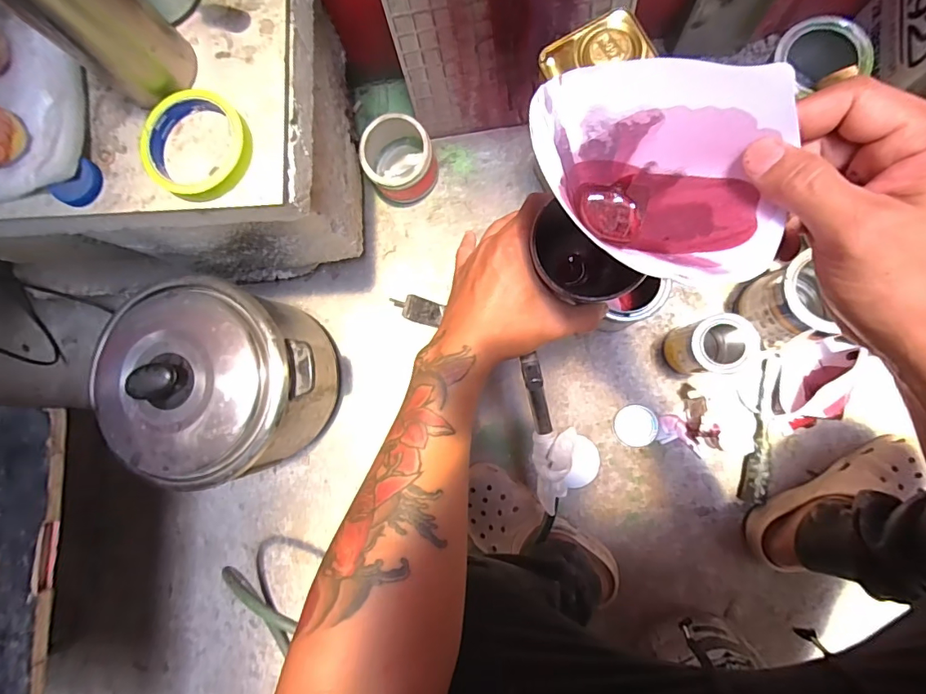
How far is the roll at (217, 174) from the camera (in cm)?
40.9
